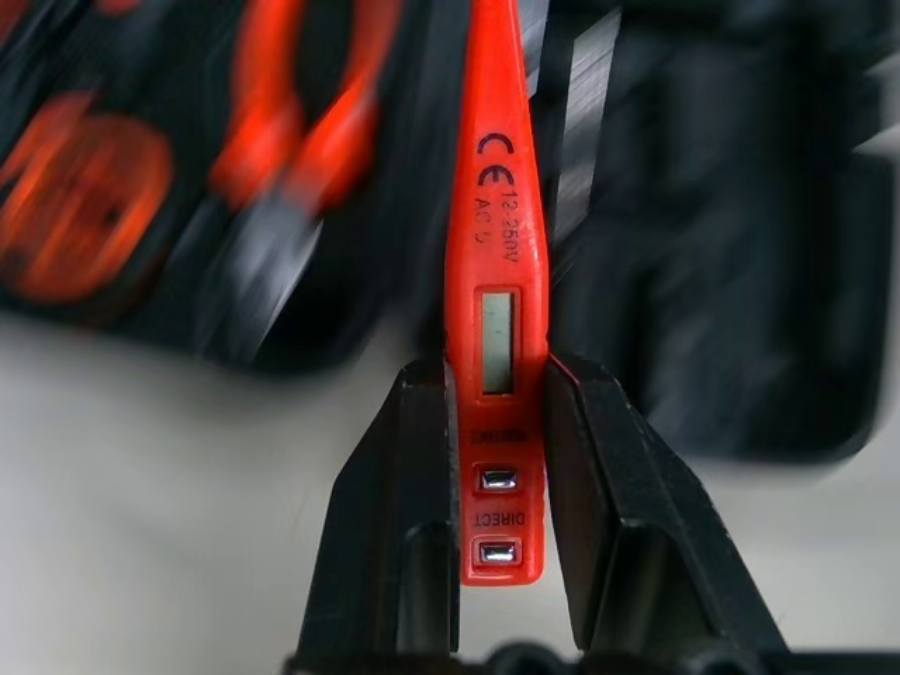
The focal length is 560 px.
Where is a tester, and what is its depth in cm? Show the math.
Position in the image: (492, 338)
Edge pixels: (446, 292), (547, 292)
Size in pixels = 547 − 446 = 101 px
Real size ≈ 1.6 cm
Distance from the camera = focal length × real size / size in pixels = 560 × 1.6 / 101 = 8.9 cm
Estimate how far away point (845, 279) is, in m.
0.16
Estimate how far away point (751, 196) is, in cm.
17.0
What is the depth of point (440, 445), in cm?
6.7
